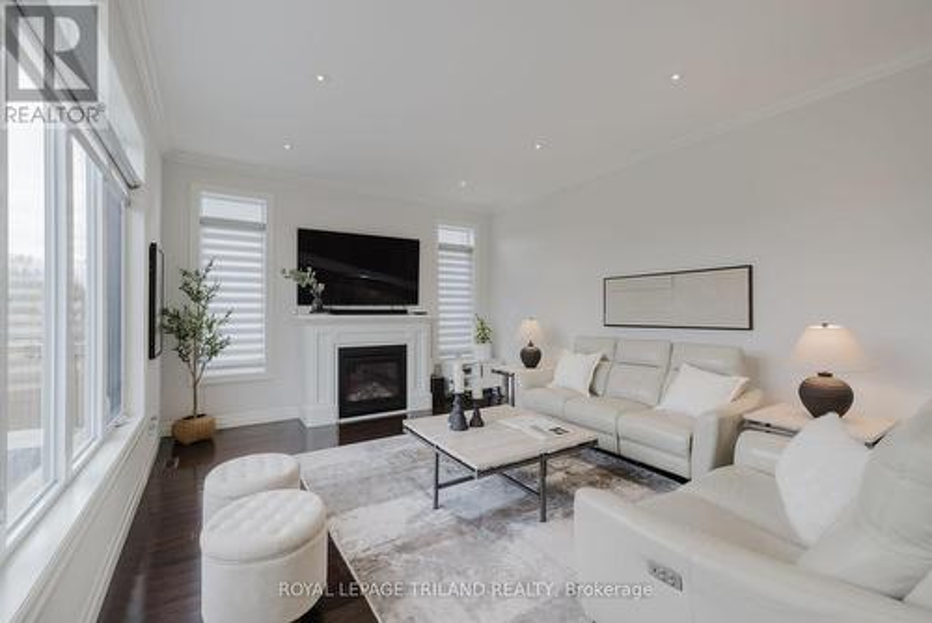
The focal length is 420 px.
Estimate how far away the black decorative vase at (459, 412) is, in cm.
289.3
